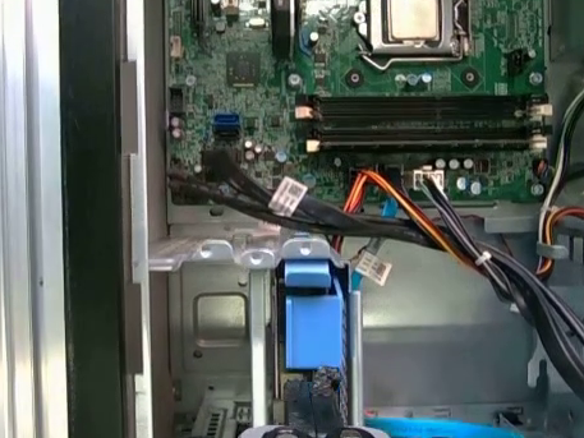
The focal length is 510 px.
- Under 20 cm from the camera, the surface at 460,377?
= no
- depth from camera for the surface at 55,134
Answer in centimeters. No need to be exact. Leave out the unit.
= 33
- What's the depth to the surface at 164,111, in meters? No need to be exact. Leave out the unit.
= 0.32
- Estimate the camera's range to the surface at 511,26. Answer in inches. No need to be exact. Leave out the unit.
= 13
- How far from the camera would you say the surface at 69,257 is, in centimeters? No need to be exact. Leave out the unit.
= 16
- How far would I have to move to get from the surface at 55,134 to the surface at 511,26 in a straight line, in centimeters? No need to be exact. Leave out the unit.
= 31
